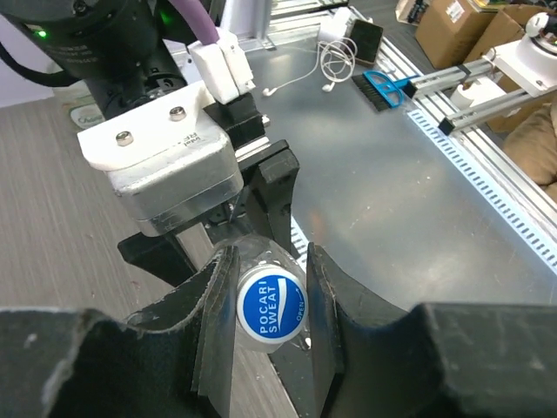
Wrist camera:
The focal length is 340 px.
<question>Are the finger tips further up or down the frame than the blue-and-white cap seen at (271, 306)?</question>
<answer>Up.</answer>
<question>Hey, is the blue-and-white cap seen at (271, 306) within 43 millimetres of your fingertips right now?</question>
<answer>Yes.</answer>
